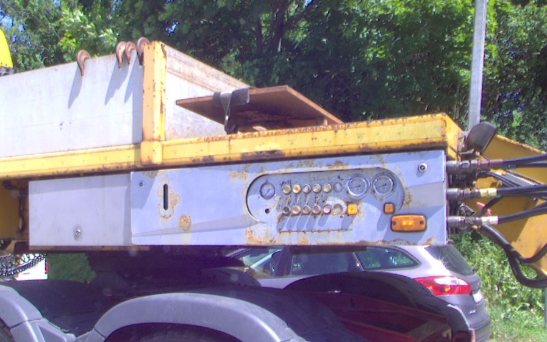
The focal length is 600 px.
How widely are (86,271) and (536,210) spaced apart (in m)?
2.03

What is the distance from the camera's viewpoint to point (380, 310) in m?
3.62

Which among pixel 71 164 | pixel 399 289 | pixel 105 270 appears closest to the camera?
pixel 71 164

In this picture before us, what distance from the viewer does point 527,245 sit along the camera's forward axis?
2339 mm

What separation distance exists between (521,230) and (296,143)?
2.63 ft

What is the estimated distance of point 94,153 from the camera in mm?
2497

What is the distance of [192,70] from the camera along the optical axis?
8.61 ft

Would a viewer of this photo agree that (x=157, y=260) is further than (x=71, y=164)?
Yes

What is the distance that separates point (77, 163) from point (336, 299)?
1899 mm

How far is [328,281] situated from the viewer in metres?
3.99

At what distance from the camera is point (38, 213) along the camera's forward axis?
10.9 feet

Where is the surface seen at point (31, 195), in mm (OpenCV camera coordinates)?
(-1253, 119, 2993)

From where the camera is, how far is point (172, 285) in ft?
13.3

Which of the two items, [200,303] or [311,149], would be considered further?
[200,303]

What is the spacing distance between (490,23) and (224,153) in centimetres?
111

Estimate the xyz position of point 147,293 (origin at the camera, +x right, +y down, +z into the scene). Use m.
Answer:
(-0.74, 0.69, 3.41)

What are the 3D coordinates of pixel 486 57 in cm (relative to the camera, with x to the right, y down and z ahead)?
(80, -41, 240)

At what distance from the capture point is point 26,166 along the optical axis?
2672 millimetres

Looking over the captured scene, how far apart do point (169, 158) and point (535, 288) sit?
1.40 metres

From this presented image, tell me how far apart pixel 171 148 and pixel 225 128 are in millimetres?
383

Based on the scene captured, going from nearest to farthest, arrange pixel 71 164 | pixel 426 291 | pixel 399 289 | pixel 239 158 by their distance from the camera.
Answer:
pixel 239 158, pixel 71 164, pixel 399 289, pixel 426 291

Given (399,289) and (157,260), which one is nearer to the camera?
(157,260)

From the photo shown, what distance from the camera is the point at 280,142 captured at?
85.0 inches
